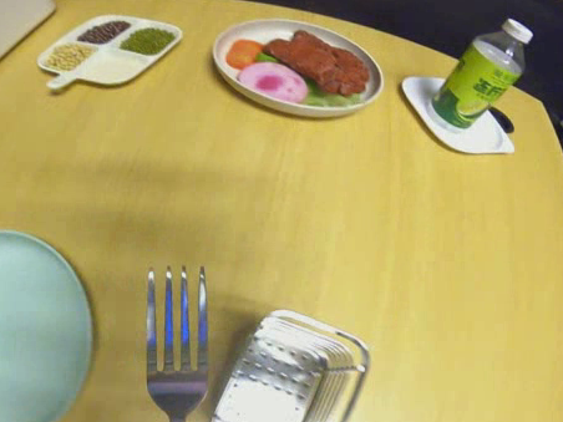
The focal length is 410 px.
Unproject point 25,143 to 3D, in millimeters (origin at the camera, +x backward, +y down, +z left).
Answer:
(-389, -104, 271)

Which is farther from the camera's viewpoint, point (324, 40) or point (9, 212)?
point (324, 40)

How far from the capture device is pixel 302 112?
436 mm

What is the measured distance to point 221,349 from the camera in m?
0.302

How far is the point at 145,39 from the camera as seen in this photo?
19.09 inches

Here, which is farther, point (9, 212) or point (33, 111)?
point (33, 111)

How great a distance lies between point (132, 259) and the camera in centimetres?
33.1

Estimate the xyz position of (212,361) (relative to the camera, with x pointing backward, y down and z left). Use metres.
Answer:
(-0.296, 0.135, 0.052)

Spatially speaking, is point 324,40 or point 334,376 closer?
point 334,376

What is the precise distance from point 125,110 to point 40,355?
12.27 inches

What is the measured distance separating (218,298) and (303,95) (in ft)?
0.920

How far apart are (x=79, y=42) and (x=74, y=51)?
2.5 cm

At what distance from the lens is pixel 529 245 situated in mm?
416

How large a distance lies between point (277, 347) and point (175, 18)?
556 millimetres

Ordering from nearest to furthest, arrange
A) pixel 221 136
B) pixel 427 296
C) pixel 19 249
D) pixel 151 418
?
pixel 151 418
pixel 19 249
pixel 427 296
pixel 221 136

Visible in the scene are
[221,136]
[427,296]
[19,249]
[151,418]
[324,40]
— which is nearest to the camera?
[151,418]

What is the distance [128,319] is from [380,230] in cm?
24.6

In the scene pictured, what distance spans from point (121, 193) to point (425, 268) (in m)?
0.296

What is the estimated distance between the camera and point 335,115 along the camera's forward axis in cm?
44.6

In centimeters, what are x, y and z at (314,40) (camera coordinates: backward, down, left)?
(-49.3, -25.9, -5.6)

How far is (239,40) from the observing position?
493 mm

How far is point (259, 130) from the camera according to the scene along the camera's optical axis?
1.410 ft

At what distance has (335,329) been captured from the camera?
12.40 inches
